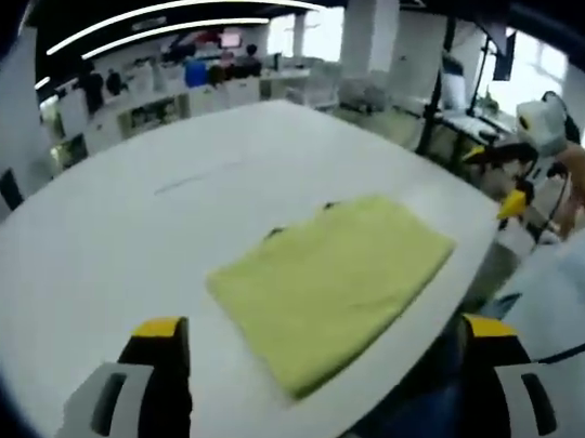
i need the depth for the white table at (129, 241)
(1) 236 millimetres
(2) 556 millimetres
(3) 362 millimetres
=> (3) 362 millimetres
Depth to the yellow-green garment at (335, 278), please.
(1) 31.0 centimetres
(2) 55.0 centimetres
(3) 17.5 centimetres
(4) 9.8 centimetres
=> (1) 31.0 centimetres
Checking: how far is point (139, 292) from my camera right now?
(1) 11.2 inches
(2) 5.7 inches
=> (1) 11.2 inches
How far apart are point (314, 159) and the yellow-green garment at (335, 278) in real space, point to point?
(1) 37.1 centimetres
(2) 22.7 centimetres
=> (1) 37.1 centimetres
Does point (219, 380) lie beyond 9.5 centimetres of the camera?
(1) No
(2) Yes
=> (2) Yes
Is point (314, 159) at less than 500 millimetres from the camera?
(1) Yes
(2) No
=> (2) No
